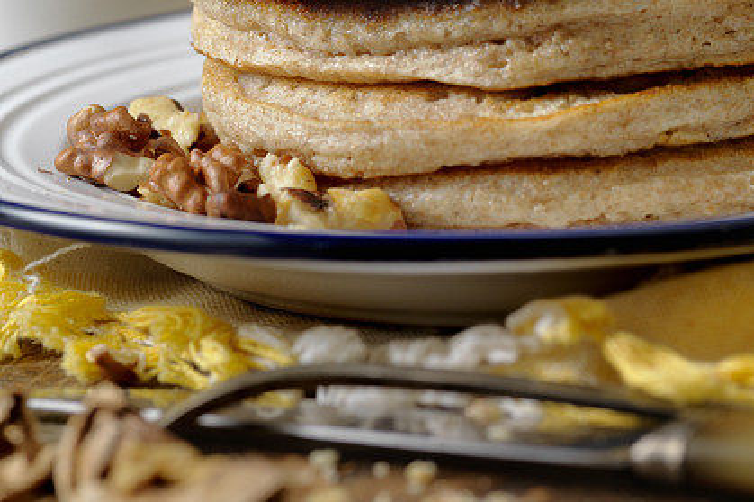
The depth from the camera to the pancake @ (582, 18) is 15.0 in.
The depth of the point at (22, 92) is 17.8 in.
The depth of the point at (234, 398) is 13.3 in.
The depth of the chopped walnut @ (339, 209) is 14.9 in.
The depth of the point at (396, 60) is 15.2 in.
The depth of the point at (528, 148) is 14.9 in.
